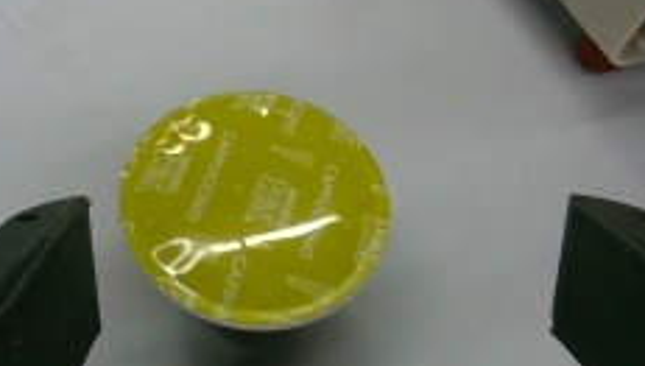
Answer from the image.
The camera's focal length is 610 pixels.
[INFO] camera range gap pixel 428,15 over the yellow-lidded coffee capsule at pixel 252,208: 95 mm.
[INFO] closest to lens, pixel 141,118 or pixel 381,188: Pixel 381,188.
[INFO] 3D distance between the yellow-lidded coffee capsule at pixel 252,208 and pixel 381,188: 26 mm.
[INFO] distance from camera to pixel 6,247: 73 mm.
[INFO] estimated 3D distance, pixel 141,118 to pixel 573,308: 122 mm.
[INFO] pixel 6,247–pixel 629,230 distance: 81 mm.
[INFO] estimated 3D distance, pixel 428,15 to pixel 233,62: 72 mm.
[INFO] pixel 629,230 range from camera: 83 mm.
